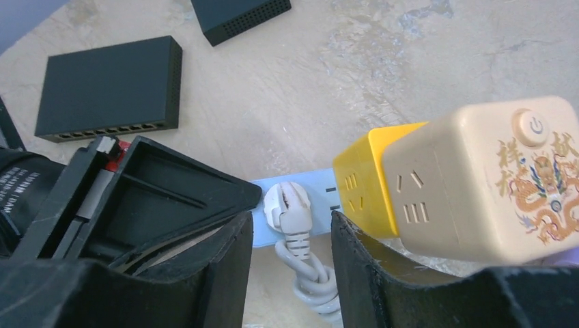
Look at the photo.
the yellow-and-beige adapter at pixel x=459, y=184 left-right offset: 0.064 m right.
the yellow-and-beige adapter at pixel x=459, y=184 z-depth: 0.111 m.
